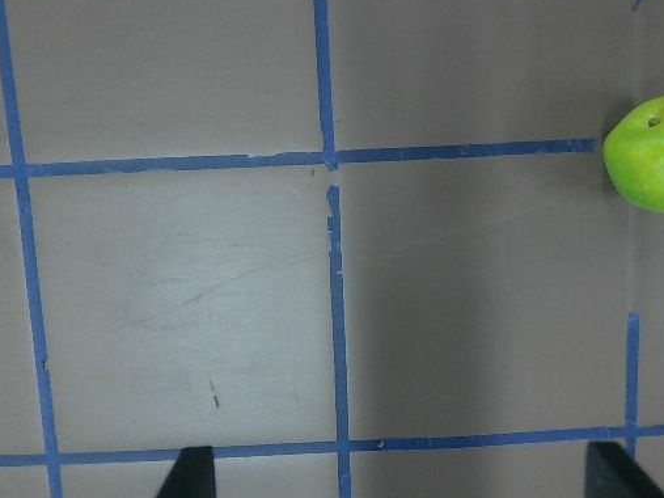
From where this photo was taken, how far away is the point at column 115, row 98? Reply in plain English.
The photo places the point at column 115, row 98 at a depth of 0.46 metres.
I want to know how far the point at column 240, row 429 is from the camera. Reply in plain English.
In camera coordinates, the point at column 240, row 429 has a depth of 0.51 metres.
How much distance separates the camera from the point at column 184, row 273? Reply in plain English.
Measured from the camera, the point at column 184, row 273 is 0.49 metres away.
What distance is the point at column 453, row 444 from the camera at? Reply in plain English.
Measured from the camera, the point at column 453, row 444 is 0.51 metres away.
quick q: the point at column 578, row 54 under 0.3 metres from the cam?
No.
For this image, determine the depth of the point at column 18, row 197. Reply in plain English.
Along the camera's viewing axis, the point at column 18, row 197 is 0.48 metres out.
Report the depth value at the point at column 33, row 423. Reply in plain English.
The scene depth at the point at column 33, row 423 is 0.51 metres.
